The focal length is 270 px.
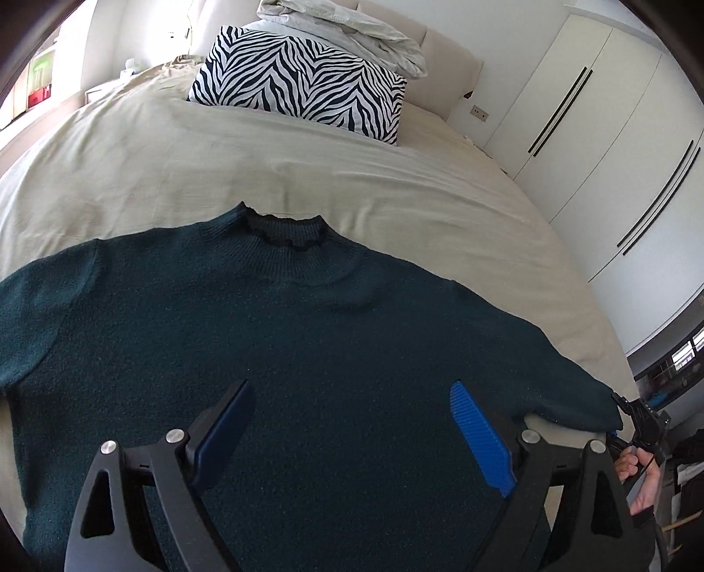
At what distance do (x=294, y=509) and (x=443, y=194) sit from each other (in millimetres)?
552

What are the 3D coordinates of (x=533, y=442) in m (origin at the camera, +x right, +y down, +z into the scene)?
(0.056, 0.043, 0.061)

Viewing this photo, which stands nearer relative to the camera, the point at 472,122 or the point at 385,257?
the point at 385,257

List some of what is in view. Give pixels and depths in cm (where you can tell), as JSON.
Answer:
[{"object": "cream sheet", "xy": [263, 162], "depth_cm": 34.2}, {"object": "crumpled white duvet", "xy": [352, 31]}, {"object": "dark teal sweater", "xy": [307, 352], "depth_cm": 20.3}, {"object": "zebra-print pillow", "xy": [299, 79], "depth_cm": 49.6}]

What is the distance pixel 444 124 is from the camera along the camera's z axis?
4.060 feet

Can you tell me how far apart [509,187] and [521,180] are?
1043mm

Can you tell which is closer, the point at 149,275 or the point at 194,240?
the point at 149,275

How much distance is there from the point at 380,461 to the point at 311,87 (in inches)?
29.86

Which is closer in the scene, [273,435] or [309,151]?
[273,435]

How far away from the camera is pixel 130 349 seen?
143 mm

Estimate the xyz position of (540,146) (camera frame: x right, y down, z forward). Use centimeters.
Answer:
(135.8, -114.0, 134.6)

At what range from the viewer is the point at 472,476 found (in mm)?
185

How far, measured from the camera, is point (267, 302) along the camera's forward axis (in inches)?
8.47

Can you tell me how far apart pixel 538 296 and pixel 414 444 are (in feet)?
1.304

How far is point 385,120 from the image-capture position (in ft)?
1.975

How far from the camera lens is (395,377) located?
0.710 feet

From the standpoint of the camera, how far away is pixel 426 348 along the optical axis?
0.803 ft

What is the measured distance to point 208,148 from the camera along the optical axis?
1.058 feet
